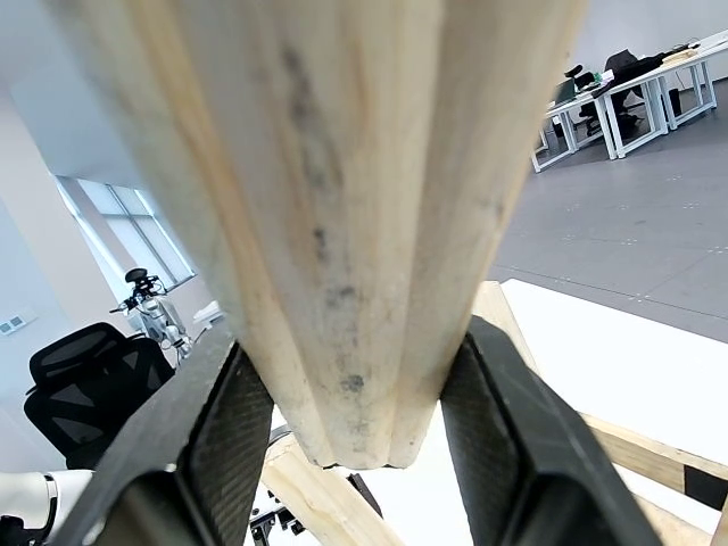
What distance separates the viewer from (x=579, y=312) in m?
0.57

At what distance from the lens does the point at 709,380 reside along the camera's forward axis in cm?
36.4

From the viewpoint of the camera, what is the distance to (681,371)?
1.280 ft

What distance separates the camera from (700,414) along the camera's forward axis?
1.109 feet

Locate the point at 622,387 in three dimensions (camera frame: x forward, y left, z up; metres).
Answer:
(0.412, -0.314, -0.109)

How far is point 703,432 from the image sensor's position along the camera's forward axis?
1.051ft

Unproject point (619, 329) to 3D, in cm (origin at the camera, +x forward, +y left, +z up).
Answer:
(49.3, -37.1, -4.8)

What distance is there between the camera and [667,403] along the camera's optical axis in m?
0.37

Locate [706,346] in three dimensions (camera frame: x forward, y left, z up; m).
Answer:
(0.400, -0.406, -0.059)

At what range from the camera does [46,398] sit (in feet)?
4.16

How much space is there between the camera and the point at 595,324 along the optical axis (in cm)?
52.6

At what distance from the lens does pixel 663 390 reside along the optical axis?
38.3 centimetres
